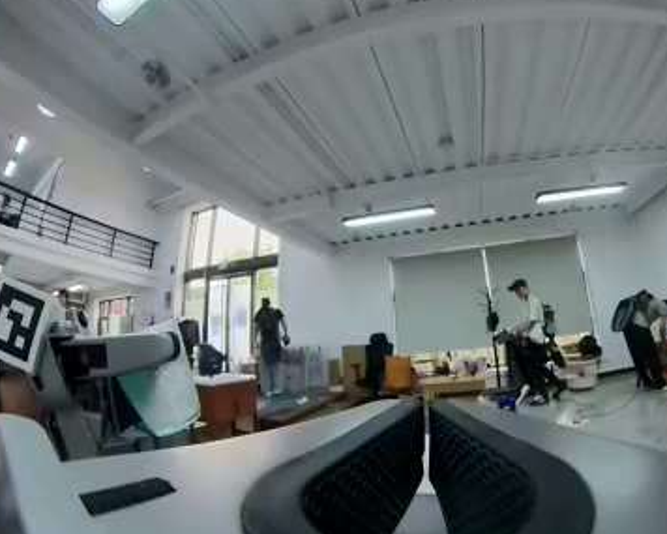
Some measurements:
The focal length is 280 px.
If I'm looking through this camera, how far away is the high ribbed ceiling at (482, 59)? Round it. Reply in plain English. -> In this image, the depth of the high ribbed ceiling at (482, 59) is roughly 5 feet.
distance camera pixel (251, 188)
Round it. Reply in plain English. -> Pixel (251, 188) lies at roughly 12 feet from the camera.
Pixel (568, 117) further away than pixel (353, 385)? Answer yes or no. -> No.
Where along the depth axis is pixel (636, 113), counting from the camera? Round it. Reply in plain English. -> In this image, the depth of pixel (636, 113) is roughly 5 feet.
What's the depth to pixel (291, 137)? Round it. Reply in plain English. -> The distance from the camera to pixel (291, 137) comes out to 9 feet.
Find the depth of pixel (403, 47). Round it. Reply in plain English. -> The camera sees pixel (403, 47) at a depth of 5 feet.
